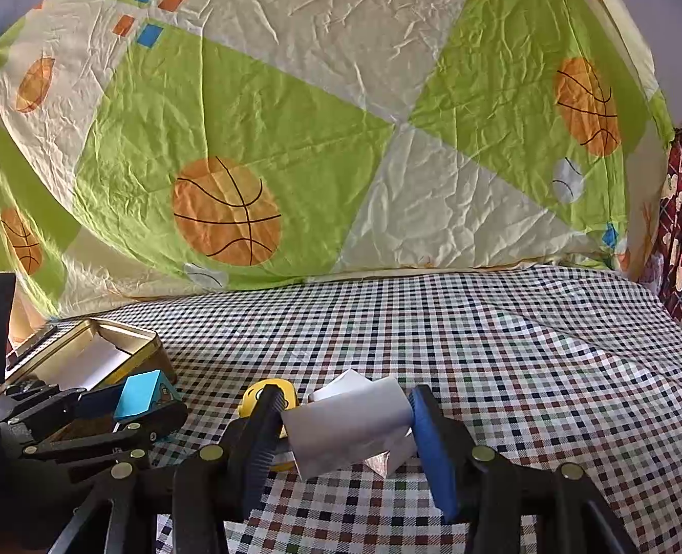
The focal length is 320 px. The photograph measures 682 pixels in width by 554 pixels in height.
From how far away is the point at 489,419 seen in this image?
187 mm

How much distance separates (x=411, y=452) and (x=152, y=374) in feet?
0.580

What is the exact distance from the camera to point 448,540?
0.368ft

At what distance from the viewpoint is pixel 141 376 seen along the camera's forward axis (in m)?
0.175

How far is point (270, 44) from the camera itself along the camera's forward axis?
0.316 metres

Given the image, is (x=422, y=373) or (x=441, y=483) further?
(x=422, y=373)

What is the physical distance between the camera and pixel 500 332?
0.942 feet

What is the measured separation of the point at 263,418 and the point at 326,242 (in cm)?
33.2

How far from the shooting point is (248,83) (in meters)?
0.334

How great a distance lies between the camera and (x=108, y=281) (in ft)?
1.505

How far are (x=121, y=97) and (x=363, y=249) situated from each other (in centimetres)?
43.6

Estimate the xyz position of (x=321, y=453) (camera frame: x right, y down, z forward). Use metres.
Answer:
(-0.007, 0.059, 0.094)

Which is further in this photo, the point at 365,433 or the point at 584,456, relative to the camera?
the point at 584,456

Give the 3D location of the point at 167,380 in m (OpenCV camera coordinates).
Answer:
(-0.117, 0.067, 0.180)

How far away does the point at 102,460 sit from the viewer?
3.39 inches

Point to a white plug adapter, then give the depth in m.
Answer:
(345, 429), 0.098 m

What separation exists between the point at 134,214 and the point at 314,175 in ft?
0.912

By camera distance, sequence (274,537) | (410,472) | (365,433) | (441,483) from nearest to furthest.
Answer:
(441,483) → (365,433) → (274,537) → (410,472)
